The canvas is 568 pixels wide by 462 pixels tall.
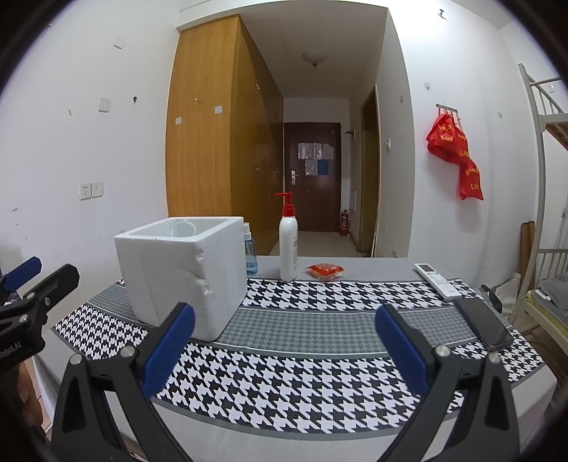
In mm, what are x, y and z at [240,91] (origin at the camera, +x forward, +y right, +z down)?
(1469, -361, -1248)

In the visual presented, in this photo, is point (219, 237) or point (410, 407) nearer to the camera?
point (410, 407)

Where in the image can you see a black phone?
(484,326)

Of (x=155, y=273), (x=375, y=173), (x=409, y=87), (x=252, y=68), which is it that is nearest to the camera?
(x=155, y=273)

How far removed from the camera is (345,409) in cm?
17.9

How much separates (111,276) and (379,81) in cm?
275.6

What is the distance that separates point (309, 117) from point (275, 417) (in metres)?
4.181

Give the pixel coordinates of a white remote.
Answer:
[436,280]

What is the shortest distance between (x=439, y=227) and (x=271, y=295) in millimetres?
1381

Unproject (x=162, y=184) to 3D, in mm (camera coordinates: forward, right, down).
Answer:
(1509, -979, -460)

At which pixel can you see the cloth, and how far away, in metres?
(302,383), 0.224 metres

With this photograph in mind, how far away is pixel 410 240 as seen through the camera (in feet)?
4.276

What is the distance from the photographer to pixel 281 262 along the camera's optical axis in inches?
19.19

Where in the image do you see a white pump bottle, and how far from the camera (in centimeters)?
(288, 245), 47.4 centimeters

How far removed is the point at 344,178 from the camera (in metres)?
3.727

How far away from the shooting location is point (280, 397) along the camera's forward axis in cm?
20.3

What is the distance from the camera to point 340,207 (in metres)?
3.883

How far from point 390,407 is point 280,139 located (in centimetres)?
381.0

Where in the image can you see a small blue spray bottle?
[250, 256]

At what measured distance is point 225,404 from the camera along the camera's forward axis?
0.189 meters

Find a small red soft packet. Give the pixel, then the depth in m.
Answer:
(325, 270), 0.502 m

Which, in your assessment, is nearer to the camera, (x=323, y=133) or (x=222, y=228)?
(x=222, y=228)

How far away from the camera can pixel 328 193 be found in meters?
3.845
